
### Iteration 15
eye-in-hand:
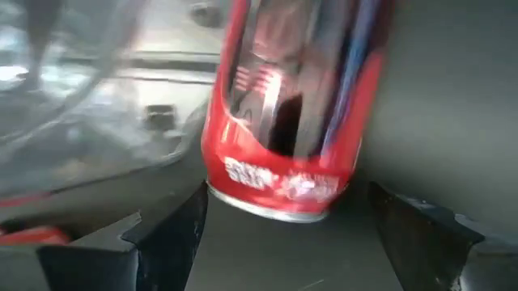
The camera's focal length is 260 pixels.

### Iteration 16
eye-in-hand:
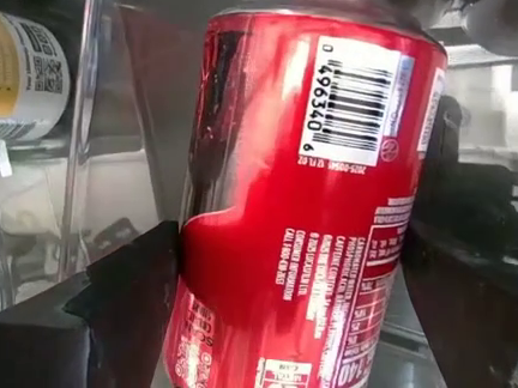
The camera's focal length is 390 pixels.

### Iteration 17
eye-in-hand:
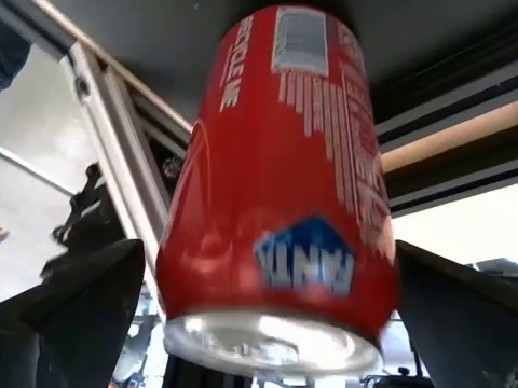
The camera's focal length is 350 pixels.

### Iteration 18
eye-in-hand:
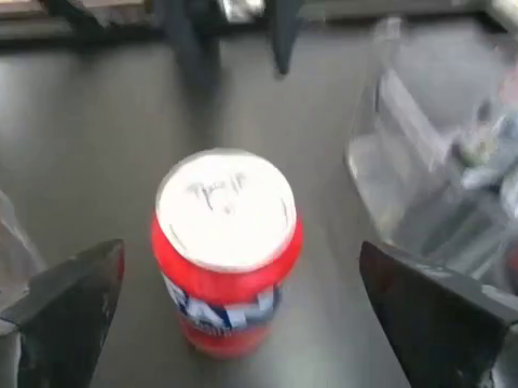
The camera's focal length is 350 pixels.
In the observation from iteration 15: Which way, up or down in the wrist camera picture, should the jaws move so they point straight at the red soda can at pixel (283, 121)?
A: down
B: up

B: up

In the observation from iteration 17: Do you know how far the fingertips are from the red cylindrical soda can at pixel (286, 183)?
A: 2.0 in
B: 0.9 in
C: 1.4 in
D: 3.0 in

C: 1.4 in

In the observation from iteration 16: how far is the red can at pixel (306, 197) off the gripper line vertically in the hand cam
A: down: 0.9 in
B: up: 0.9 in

B: up: 0.9 in

